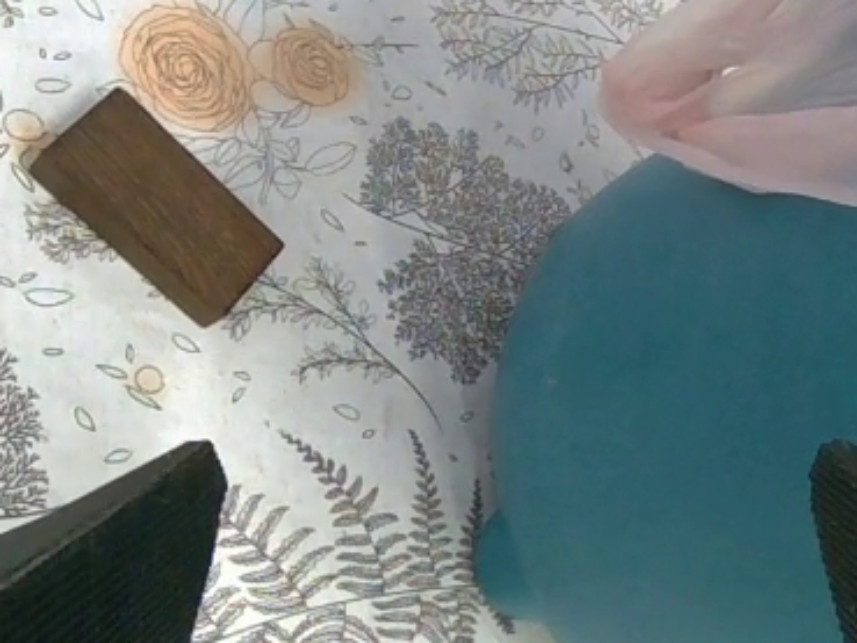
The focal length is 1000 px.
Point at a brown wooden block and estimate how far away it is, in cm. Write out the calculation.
Location: (154, 205)
Edges: (70, 125), (244, 292)
Size in pixels = sqrt((244 - 70)^2 + (292 - 125)^2) = 241 px
True size ≈ 5.9 cm
Depth = focal length * true size / size in pixels = 1000 * 5.9 / 241 = 24.5 cm
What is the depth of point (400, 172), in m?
0.328
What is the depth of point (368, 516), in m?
0.292
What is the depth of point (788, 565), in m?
0.217
